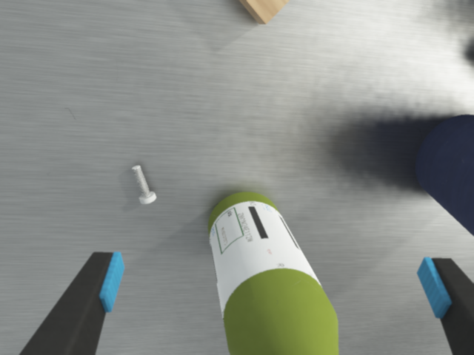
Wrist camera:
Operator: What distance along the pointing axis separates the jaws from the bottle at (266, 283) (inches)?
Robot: 0.9 inches from the fingertips.
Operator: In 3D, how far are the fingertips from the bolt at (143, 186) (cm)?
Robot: Around 13.0 centimetres to the bolt at (143, 186).
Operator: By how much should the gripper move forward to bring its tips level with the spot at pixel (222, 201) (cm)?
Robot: Around 10.5 centimetres to go.
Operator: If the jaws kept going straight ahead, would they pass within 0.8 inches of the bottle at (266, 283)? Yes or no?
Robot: No.
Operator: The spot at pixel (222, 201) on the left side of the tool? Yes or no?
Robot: Yes.
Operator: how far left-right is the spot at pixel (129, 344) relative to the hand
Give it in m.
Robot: Roughly 0.087 metres left.
